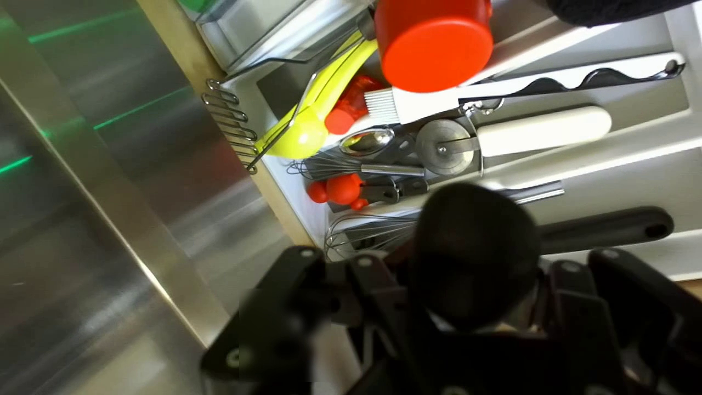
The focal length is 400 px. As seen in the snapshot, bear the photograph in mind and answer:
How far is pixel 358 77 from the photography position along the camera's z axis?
0.40 metres

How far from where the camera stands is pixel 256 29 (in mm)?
429

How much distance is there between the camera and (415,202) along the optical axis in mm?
446

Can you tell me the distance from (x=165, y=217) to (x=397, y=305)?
0.19 metres

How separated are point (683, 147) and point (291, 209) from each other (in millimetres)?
380

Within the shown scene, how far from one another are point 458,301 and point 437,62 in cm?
25.0

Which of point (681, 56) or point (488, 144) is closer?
point (681, 56)

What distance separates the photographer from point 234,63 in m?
0.43

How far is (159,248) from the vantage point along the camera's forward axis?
0.23 metres

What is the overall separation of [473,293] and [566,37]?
26.8cm

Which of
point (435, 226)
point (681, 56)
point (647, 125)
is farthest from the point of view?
point (647, 125)

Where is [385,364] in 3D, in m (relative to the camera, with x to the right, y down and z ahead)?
(0.007, 0.036, 0.087)

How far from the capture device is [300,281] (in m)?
0.11

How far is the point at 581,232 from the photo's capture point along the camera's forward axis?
379mm

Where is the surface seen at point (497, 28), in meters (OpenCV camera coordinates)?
(0.119, -0.141, 0.334)

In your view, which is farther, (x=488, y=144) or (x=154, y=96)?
(x=488, y=144)

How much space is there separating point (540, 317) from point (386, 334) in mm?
36

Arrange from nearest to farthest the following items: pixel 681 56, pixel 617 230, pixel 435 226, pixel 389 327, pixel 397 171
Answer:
pixel 389 327 → pixel 435 226 → pixel 681 56 → pixel 617 230 → pixel 397 171

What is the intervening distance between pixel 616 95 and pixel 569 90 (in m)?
0.04

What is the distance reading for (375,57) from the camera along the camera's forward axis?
39.1 centimetres

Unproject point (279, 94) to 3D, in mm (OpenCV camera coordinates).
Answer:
(-86, -122, 468)

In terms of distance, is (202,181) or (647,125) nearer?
(202,181)

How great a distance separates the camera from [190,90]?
258 millimetres
